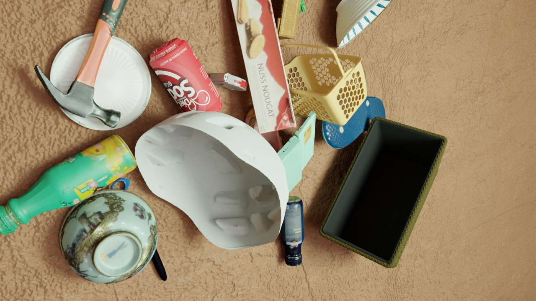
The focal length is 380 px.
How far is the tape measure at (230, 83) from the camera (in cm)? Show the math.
Edge pixels: (209, 74), (246, 89)
Physical size parallel to the image plane ~ 7.7 cm
Size in the image = sqrt((246 - 209)**2 + (89 - 74)**2) = 40 px
Distance from the camera = focal length * physical size / size in the image = 380 * 7.7 / 40 = 73.2 cm
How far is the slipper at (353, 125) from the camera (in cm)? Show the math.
Edge pixels: (323, 139), (383, 106)
Physical size parallel to the image plane ~ 17.0 cm
Size in the image = sqrt((383 - 323)**2 + (139 - 106)**2) = 68 px
Distance from the camera = focal length * physical size / size in the image = 380 * 17.0 / 68 = 95.0 cm
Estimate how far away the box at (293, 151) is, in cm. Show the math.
Edge pixels: (313, 112), (289, 191)
Physical size parallel to the image plane ~ 17.8 cm
Size in the image = sqrt((313 - 289)**2 + (191 - 112)**2) = 83 px
Distance from the camera = focal length * physical size / size in the image = 380 * 17.8 / 83 = 81.5 cm
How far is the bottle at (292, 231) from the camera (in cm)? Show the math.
Edge pixels: (292, 196), (292, 266)
Physical size parallel to the image plane ~ 16.1 cm
Size in the image = 266 - 196 = 70 px
Distance from the camera = focal length * physical size / size in the image = 380 * 16.1 / 70 = 87.4 cm
